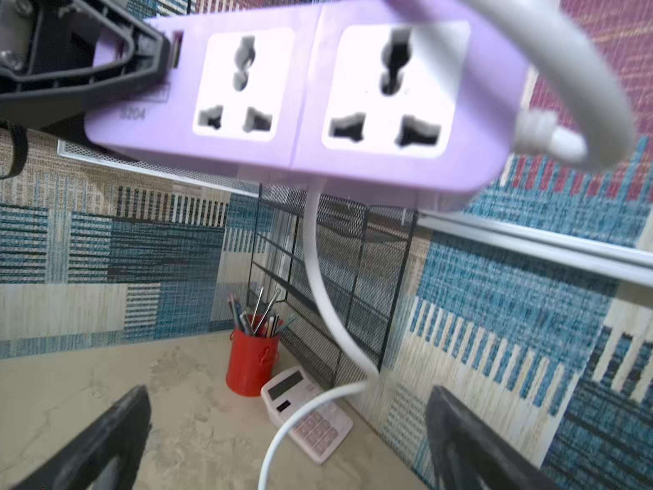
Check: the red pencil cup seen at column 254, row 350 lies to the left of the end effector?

yes

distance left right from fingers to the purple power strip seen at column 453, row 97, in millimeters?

Something like 43 mm right.

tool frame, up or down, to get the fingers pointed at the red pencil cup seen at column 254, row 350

Shift down.

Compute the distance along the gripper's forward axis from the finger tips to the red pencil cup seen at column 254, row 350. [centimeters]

That'd be 32 cm.

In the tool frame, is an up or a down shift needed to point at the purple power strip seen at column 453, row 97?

It's up.

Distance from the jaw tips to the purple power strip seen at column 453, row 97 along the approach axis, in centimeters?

2 cm ahead.

